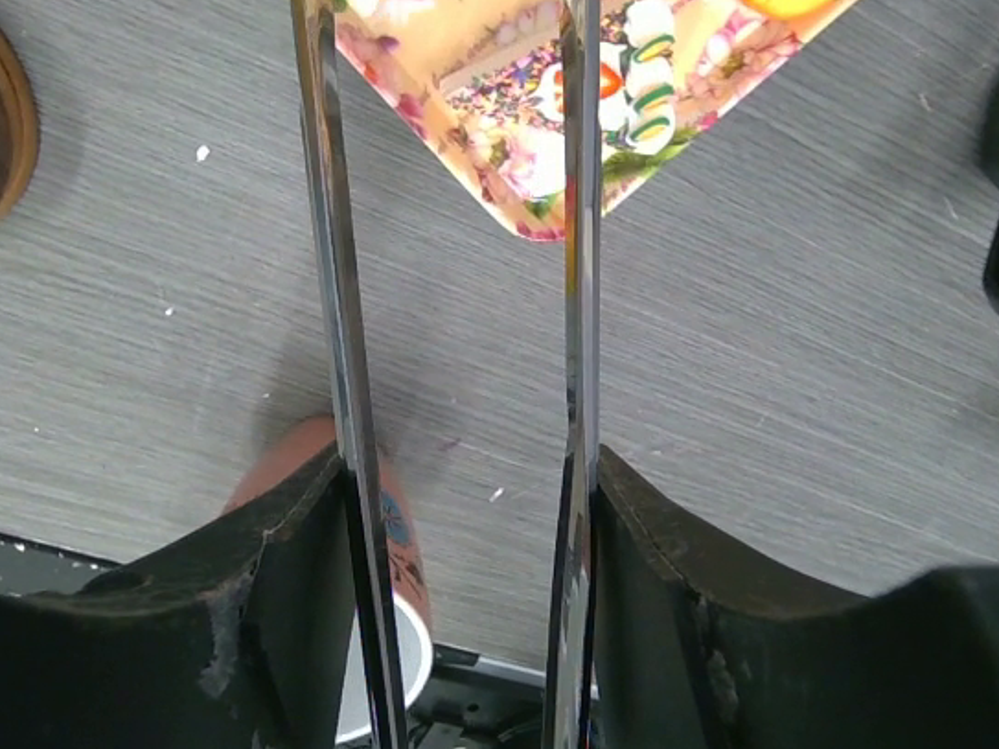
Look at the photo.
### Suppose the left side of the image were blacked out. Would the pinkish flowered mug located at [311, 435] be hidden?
yes

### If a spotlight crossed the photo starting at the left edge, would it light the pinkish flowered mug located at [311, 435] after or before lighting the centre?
before

